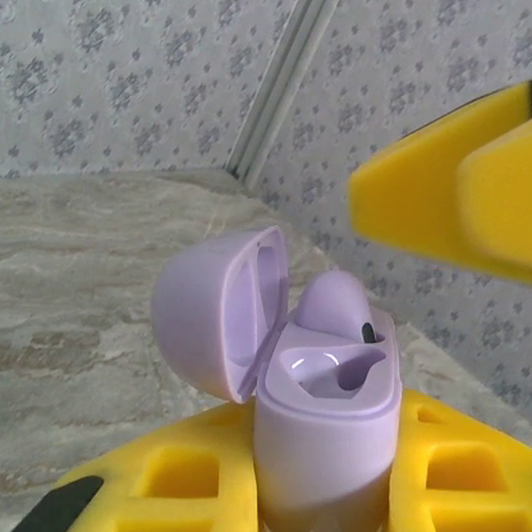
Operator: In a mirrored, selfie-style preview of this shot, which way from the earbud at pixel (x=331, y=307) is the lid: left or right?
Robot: right
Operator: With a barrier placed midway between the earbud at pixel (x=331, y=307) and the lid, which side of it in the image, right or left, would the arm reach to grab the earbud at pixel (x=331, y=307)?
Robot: right
